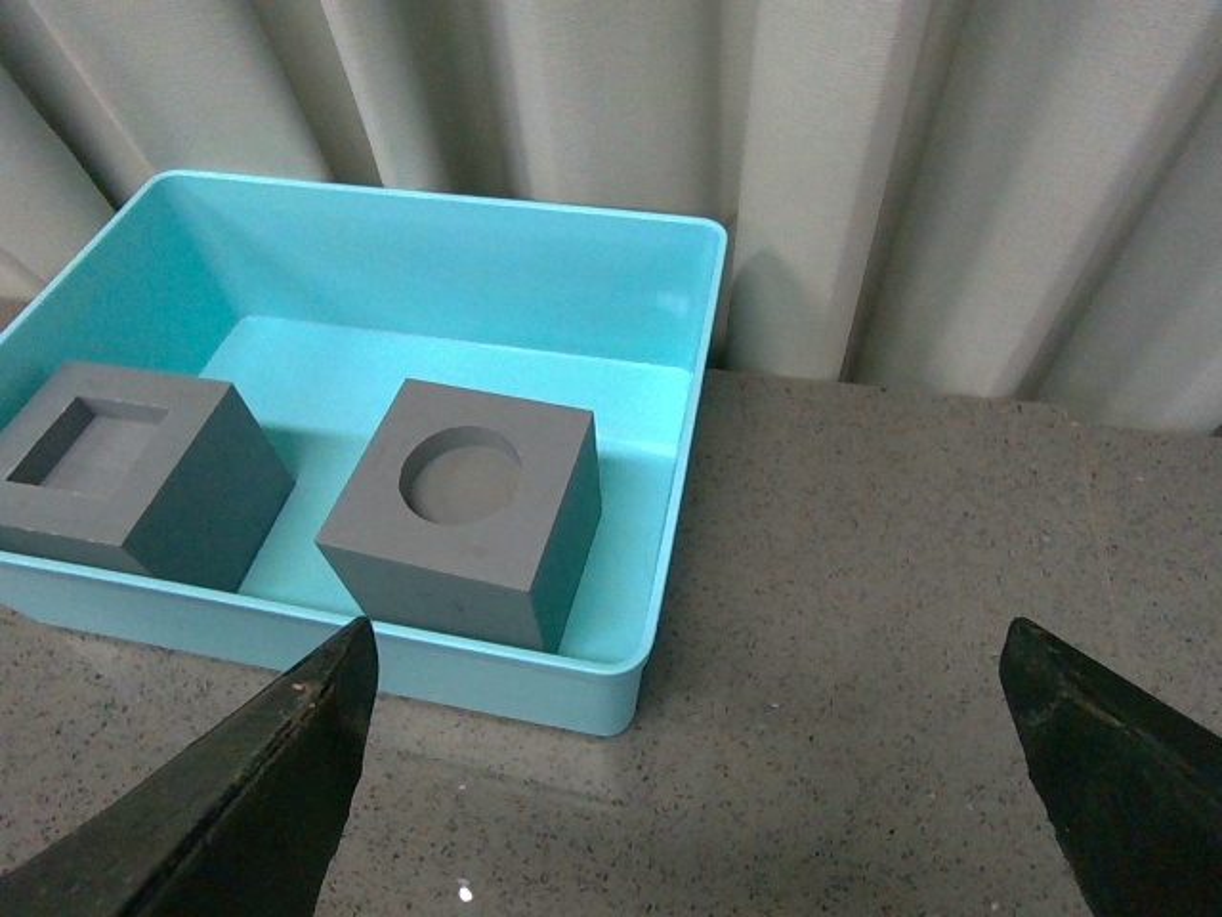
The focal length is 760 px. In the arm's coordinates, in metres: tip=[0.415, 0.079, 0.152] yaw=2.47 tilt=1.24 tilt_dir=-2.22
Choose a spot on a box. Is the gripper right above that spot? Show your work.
Box: at (308, 295)
Where the gripper would land: below the picture
Offset right in the picture ≈ -0.211 m
Offset up in the picture ≈ 0.339 m
Picture right, in the arm's axes = (cos(yaw), sin(yaw)) = (cos(2.47), sin(2.47)) = (-0.783, 0.622)
Picture up, in the arm's axes = (-sin(yaw), cos(yaw)) = (-0.622, -0.783)
Move = offset right × picture right + offset up × picture up = -0.211 × (-0.783, 0.622) + 0.339 × (-0.622, -0.783) = (-0.046, -0.397) m
Goal = tip + move = (0.415, 0.079) + (-0.046, -0.397) = (0.369, -0.318) m
Distance to move = √((-0.046)² + (-0.397)²) = 0.400 m
Lined up (within 0.02 m)? 0.400 ≥ 0.02, so no
